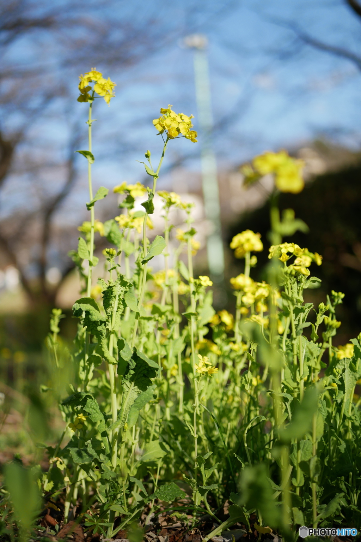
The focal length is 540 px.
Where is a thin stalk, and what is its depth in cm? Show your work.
Position in the image: (144, 250)
Opposite edges: (132, 346), (166, 138)
Size in the image = sqrt((166 - 132)^2 + (346 - 138)^2) = 211 px
Real size ≈ 28.6 cm
Depth = focal length * real size / size in the image = 540 * 28.6 / 211 = 73.2 cm
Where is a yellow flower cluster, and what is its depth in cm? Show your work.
Position in the image: (279, 170)
Opposite edges: (243, 166), (302, 177)
Size in the image = sqrt((302 - 243)^2 + (177 - 166)^2) = 60 px
Real size ≈ 5.7 cm
Depth = focal length * real size / size in the image = 540 * 5.7 / 60 = 51.3 cm
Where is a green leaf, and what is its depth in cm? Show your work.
Position in the image: (23, 493)
Opposite edges: (14, 462), (26, 537)
Size in the image = sqrt((26 - 14)^2 + (537 - 462)^2) = 76 px
Real size ≈ 7.2 cm
Depth = focal length * real size / size in the image = 540 * 7.2 / 76 = 51.2 cm
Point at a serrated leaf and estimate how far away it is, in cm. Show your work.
Position in the image: (140, 405)
Opposite edges: (128, 427), (154, 383)
Size in the image = sqrt((154 - 128)^2 + (427 - 383)^2) = 51 px
Real size ≈ 6.8 cm
Depth = focal length * real size / size in the image = 540 * 6.8 / 51 = 72.0 cm
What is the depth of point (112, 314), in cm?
70.9
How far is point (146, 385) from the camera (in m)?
0.714
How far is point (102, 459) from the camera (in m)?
0.712
